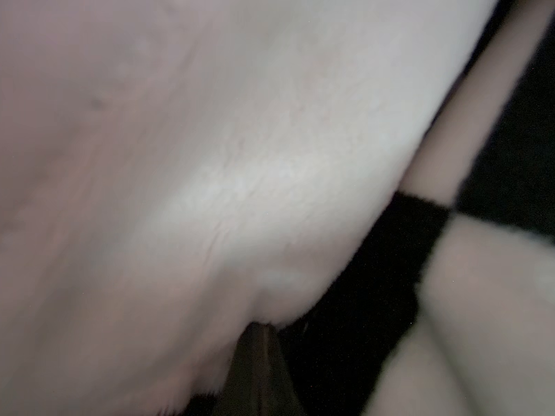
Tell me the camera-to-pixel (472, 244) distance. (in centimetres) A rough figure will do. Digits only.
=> 8
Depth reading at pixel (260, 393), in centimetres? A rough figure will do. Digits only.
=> 6
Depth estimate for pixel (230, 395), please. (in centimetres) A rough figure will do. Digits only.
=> 6
